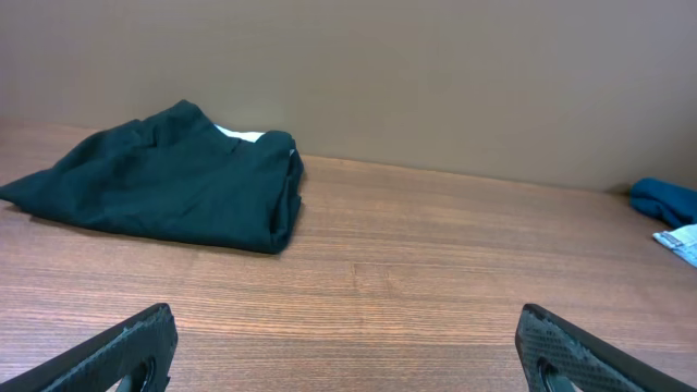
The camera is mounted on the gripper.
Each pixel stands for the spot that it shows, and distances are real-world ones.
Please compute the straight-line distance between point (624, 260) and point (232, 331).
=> approx. 54.1 centimeters
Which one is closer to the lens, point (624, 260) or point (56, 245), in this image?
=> point (56, 245)
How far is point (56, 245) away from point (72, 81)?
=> approx. 32.6 centimeters
